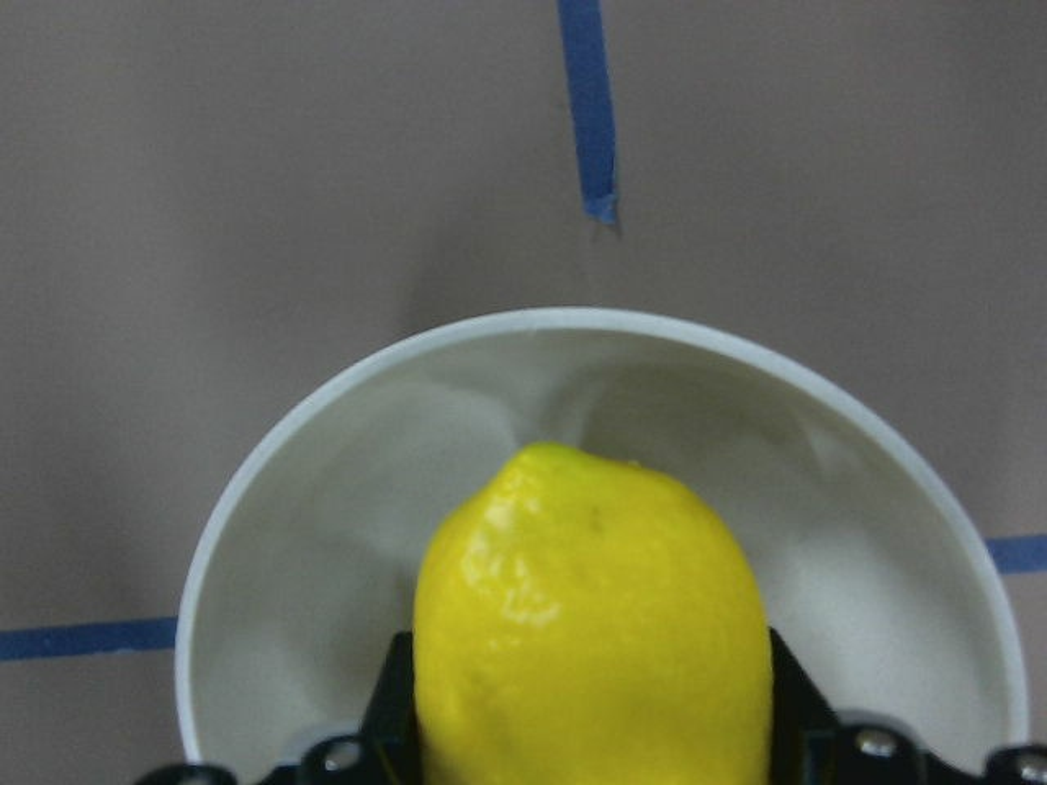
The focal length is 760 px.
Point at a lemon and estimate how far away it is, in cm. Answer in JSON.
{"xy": [594, 645], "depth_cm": 11.5}
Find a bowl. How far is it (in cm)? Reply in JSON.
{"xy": [880, 589], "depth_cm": 16.0}
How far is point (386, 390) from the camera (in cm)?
14.7
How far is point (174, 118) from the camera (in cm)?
19.8
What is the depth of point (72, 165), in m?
0.204
